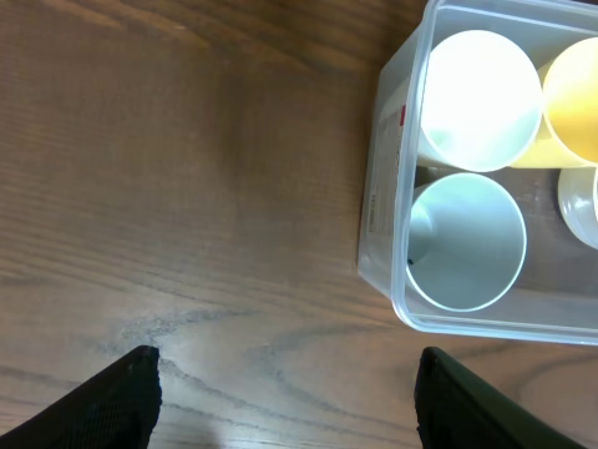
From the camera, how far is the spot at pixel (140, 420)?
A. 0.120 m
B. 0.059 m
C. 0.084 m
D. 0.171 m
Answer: C
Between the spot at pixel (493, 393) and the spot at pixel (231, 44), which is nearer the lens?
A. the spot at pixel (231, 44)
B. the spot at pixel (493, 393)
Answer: B
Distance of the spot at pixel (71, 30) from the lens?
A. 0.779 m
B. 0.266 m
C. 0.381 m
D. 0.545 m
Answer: B
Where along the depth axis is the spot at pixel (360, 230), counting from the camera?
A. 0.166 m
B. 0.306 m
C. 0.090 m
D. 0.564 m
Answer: B
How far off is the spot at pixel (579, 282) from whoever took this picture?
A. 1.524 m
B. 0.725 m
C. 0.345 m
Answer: C
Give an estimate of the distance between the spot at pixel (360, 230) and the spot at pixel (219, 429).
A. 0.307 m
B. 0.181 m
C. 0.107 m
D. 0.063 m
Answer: B
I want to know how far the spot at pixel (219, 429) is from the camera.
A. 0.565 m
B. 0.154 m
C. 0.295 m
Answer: C
